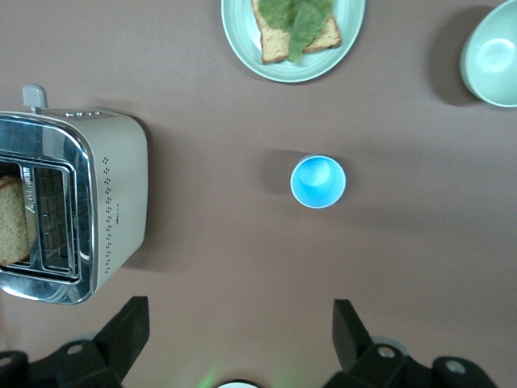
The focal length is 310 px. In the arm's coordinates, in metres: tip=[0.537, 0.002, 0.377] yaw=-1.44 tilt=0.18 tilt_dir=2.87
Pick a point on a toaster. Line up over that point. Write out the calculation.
Toaster: at (77, 161)
Spot straight below the gripper: (271, 177)
Gap right in the image ≈ -0.215 m
Gap up in the image ≈ 0.054 m
Image right, in the arm's axes = (cos(yaw), sin(yaw)) = (cos(-1.44), sin(-1.44)) = (0.130, -0.991)
Image up, in the arm's axes = (-sin(yaw), cos(yaw)) = (0.991, 0.130)
Move = gap right × image right + gap up × image up = -0.215 × (0.130, -0.991) + 0.054 × (0.991, 0.130) = (0.026, 0.220) m
New position = tip + move = (0.537, 0.002) + (0.026, 0.220) = (0.563, 0.222) m
Length of the move = √(0.026² + 0.220²) = 0.222 m
Lined up already (within 0.02 m)? 0.222 ≥ 0.02, so no
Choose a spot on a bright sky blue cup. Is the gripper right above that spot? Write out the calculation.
Bright sky blue cup: at (318, 178)
Spot straight below the gripper: (271, 177)
Gap right in the image ≈ 0.079 m
Gap up in the image ≈ -0.001 m
Image right, in the arm's axes = (cos(yaw), sin(yaw)) = (cos(-1.44), sin(-1.44)) = (0.130, -0.991)
Image up, in the arm's axes = (-sin(yaw), cos(yaw)) = (0.991, 0.130)
Move = gap right × image right + gap up × image up = 0.079 × (0.130, -0.991) + (-0.001) × (0.991, 0.130) = (0.009, -0.078) m
New position = tip + move = (0.537, 0.002) + (0.009, -0.078) = (0.546, -0.076) m
Length of the move = √(0.009² + (-0.078)²) = 0.079 m
Lined up (within 0.02 m)? 0.079 ≥ 0.02, so no
